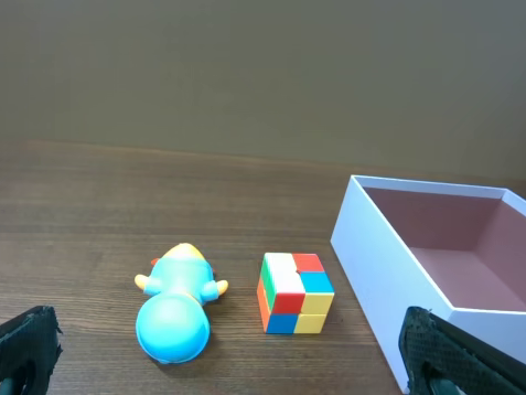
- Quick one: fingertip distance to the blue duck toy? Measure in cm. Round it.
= 17
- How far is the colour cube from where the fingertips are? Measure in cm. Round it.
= 20
